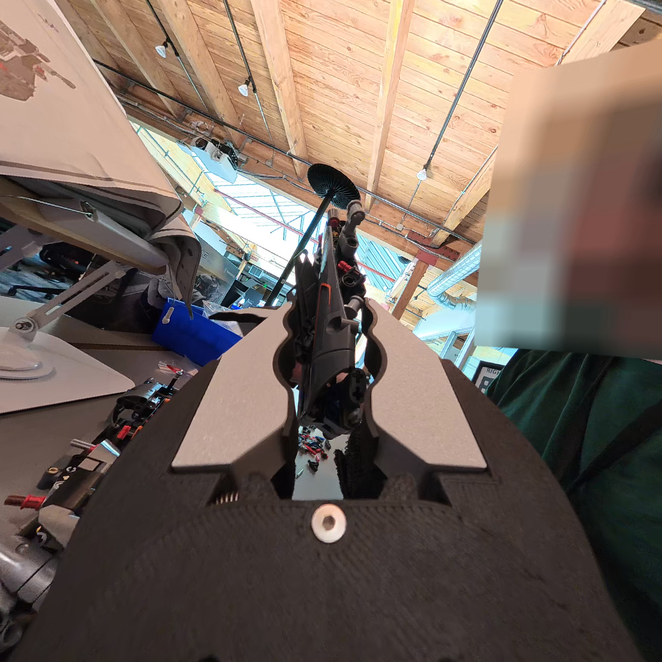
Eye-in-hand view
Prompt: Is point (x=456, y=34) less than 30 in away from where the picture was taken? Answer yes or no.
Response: no

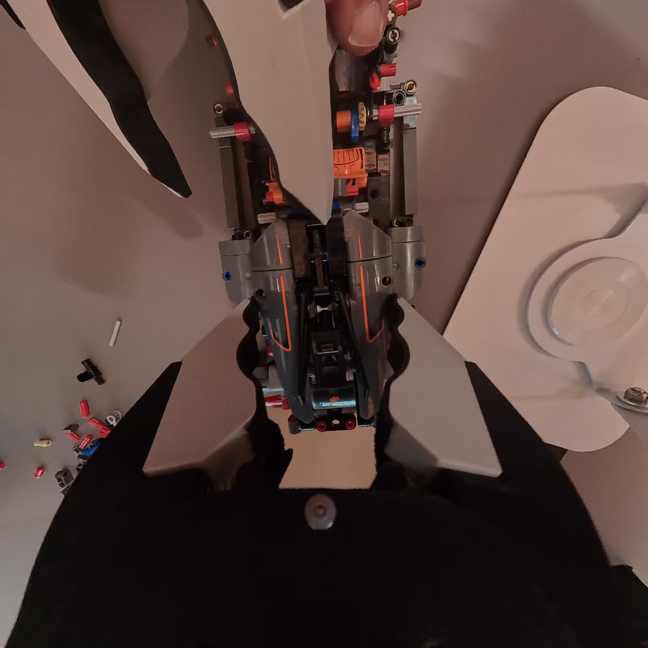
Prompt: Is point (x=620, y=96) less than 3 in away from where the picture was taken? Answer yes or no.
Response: no

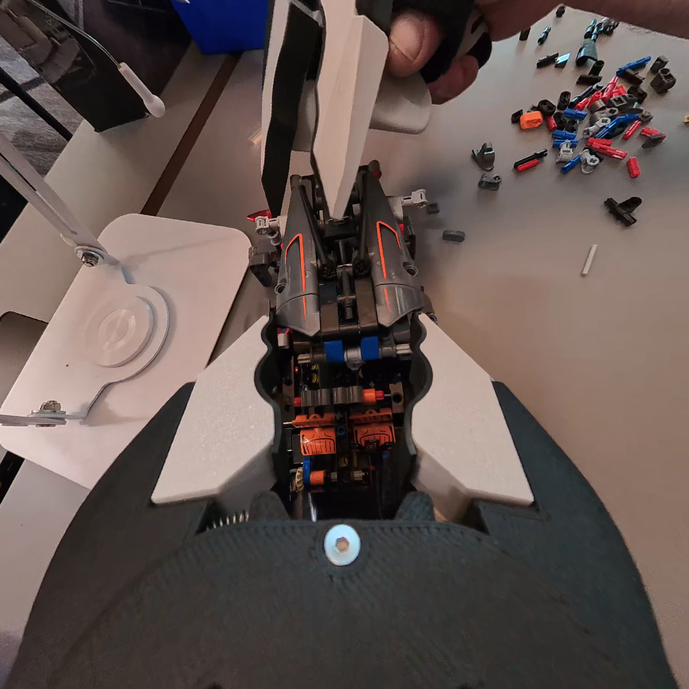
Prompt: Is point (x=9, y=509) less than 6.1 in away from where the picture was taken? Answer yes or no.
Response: no

